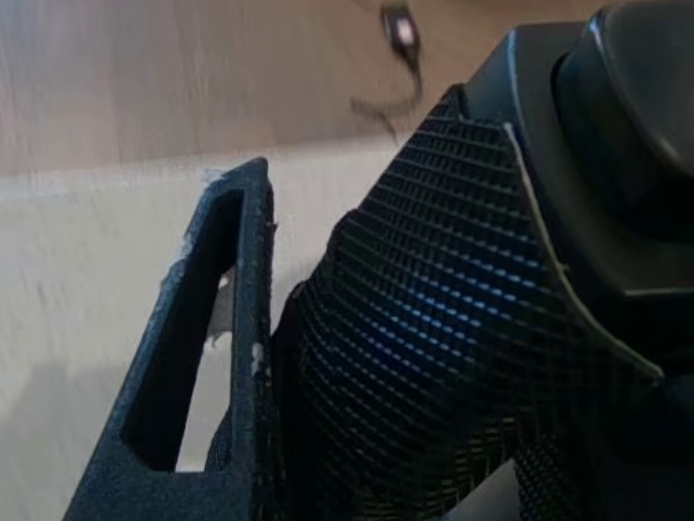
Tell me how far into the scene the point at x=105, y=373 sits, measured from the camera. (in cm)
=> approx. 34.2 centimeters
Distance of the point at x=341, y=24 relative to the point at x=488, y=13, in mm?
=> approx. 274 millimeters
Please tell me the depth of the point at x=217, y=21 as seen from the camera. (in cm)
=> approx. 154.3 centimeters
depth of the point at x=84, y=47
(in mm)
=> approx. 1482 millimeters
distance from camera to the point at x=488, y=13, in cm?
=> approx. 160.8 centimeters
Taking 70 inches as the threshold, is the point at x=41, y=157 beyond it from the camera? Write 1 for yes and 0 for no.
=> 0
